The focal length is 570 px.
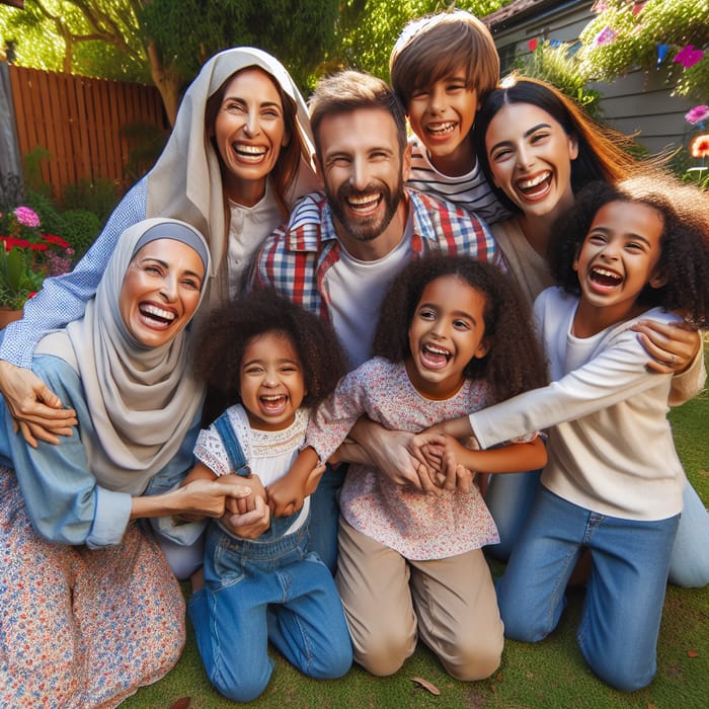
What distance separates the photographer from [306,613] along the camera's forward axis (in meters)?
2.15

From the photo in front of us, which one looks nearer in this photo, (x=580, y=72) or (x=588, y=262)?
(x=588, y=262)

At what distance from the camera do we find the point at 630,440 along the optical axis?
217 centimetres

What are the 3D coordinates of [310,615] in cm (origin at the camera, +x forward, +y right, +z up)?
(215, -17, -99)

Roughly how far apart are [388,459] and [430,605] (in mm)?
603

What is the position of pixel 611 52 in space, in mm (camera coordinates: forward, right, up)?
(6980, 3158, 3718)

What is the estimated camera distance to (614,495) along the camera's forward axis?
7.17 feet

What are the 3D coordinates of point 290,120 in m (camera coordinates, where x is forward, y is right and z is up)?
(2.60, -0.29, 1.07)

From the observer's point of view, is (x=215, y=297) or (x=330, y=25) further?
(x=330, y=25)

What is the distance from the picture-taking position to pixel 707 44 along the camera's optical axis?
6234 millimetres

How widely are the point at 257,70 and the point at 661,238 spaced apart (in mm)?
1769

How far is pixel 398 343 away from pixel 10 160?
6012mm

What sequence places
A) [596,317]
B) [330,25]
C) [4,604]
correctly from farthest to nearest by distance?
[330,25] > [596,317] > [4,604]

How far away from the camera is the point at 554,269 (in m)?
2.38

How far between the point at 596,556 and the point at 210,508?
1523mm

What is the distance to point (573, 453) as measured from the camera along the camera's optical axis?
2.25 m

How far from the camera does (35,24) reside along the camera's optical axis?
1307 centimetres

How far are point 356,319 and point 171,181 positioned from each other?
3.32 feet

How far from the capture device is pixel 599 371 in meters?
2.01

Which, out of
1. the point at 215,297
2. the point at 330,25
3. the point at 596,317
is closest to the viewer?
the point at 596,317

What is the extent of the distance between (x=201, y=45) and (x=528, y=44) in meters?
5.65

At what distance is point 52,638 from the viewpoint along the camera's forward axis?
1.86 metres

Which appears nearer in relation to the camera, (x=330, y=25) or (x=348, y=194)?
(x=348, y=194)
